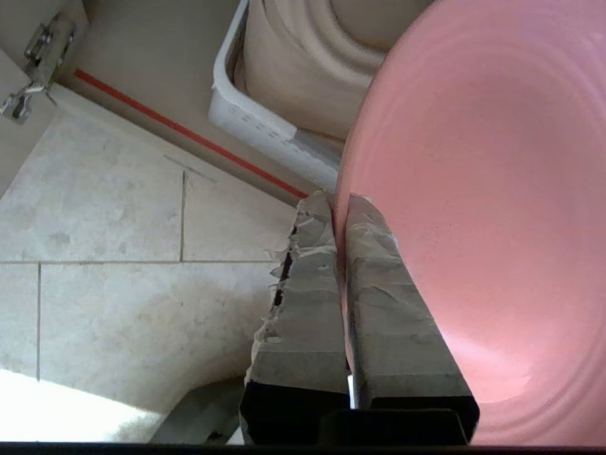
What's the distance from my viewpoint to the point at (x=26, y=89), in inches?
About 14.9 inches.
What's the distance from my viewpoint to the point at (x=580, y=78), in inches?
About 7.0 inches.
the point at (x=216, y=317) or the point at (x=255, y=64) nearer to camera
The point at (x=255, y=64).
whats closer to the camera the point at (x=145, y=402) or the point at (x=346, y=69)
The point at (x=346, y=69).
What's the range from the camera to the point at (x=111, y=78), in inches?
About 19.5 inches.
